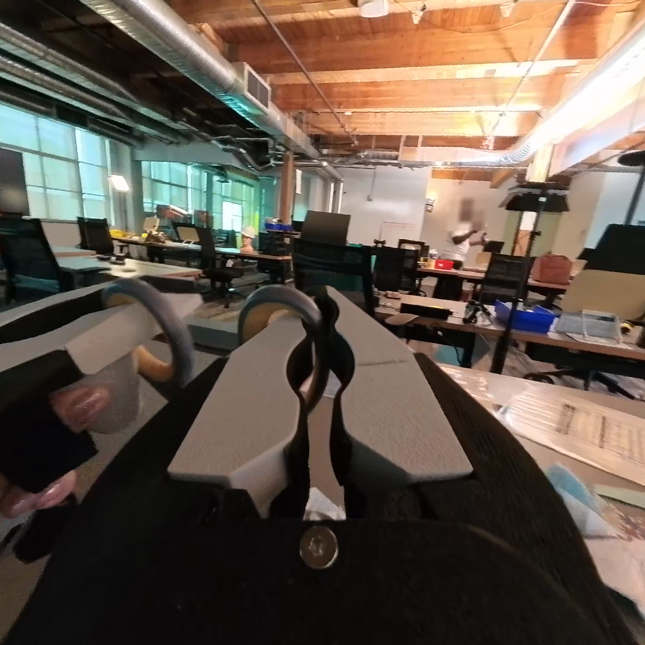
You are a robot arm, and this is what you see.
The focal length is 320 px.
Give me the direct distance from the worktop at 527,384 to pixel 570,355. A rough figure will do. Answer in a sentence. The segment joining the worktop at 527,384 and pixel 570,355 has a length of 1.30 m.
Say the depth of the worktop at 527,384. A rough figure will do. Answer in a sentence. Looking through the camera, the worktop at 527,384 is about 0.59 m away.
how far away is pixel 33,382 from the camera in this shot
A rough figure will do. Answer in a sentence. The camera is separated from pixel 33,382 by 0.11 m.
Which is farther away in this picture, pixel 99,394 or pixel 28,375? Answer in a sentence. Depth comparison of pixel 99,394 and pixel 28,375: the farther is pixel 99,394.
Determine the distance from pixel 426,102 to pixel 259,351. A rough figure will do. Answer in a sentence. The direct distance between pixel 426,102 and pixel 259,351 works out to 6.13 m.
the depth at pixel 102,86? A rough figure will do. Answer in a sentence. Pixel 102,86 sits 4.77 m from the camera.
